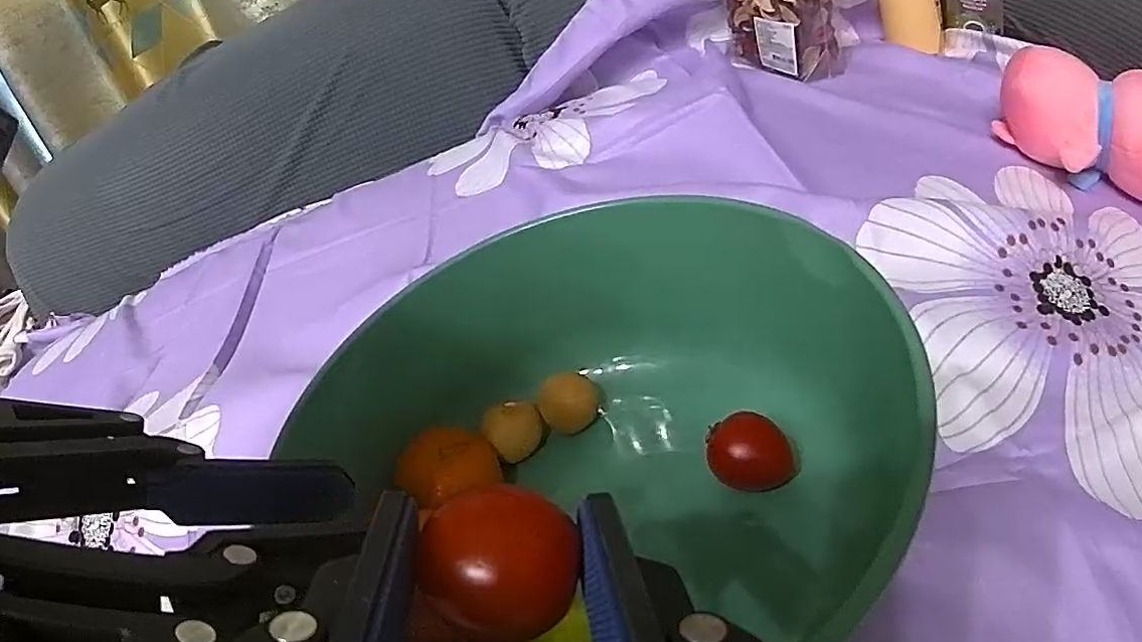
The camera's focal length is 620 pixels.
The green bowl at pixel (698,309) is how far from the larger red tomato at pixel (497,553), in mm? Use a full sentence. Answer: Measured in 3D, the distance from the larger red tomato at pixel (497,553) to the green bowl at pixel (698,309) is 164 millimetres.
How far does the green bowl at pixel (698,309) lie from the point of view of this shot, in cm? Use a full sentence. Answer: The z-distance from the camera to the green bowl at pixel (698,309) is 23.8 centimetres.
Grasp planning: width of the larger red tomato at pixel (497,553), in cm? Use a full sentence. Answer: A gripper closing on the larger red tomato at pixel (497,553) needs an opening of about 2.9 centimetres.
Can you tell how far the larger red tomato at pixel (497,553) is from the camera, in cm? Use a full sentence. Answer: In this image, the depth of the larger red tomato at pixel (497,553) is roughly 10.4 centimetres.
